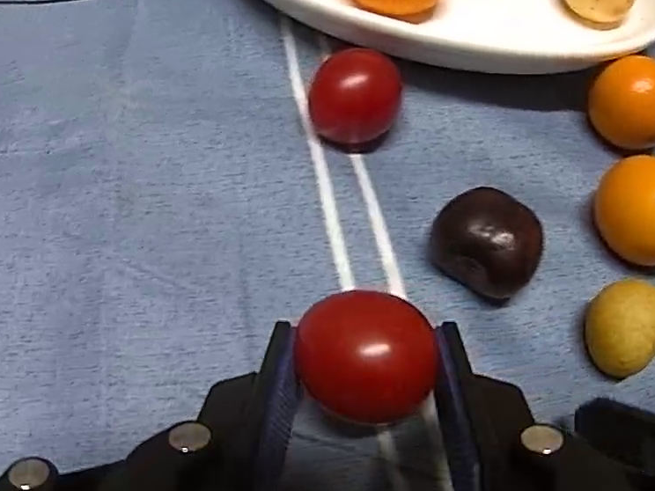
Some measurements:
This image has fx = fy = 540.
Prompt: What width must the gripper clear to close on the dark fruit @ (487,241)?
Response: about 1.2 inches

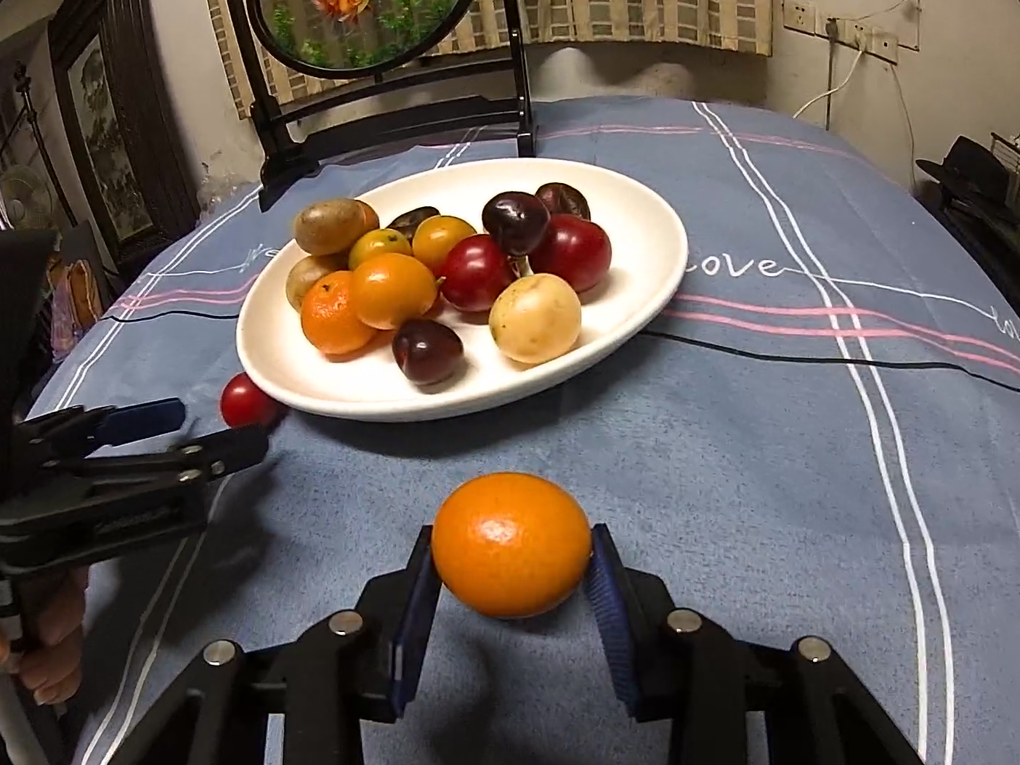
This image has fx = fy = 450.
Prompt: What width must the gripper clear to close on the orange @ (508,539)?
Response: about 1.5 inches

